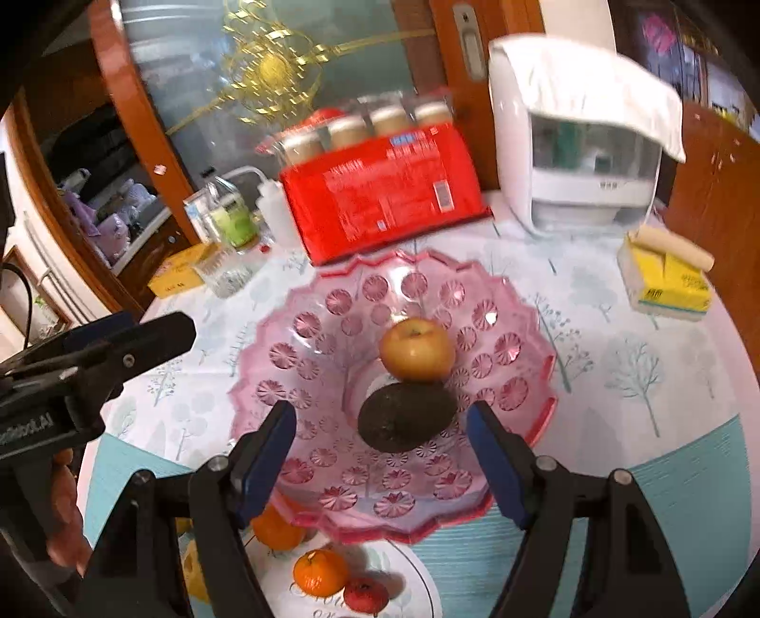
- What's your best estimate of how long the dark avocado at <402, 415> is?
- Roughly 3in.
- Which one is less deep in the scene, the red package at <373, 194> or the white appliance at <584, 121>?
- The white appliance sits closer.
